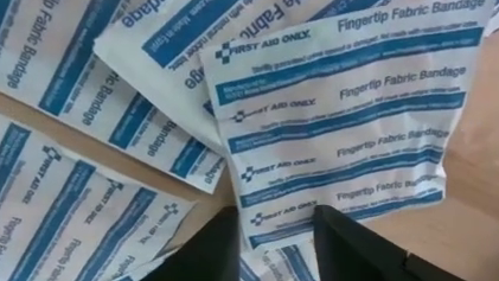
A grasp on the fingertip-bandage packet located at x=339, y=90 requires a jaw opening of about 0.058 m.
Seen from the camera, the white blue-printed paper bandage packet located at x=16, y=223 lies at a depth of 0.095 m.
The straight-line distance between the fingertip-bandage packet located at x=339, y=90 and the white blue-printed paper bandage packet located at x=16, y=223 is 0.084 m.
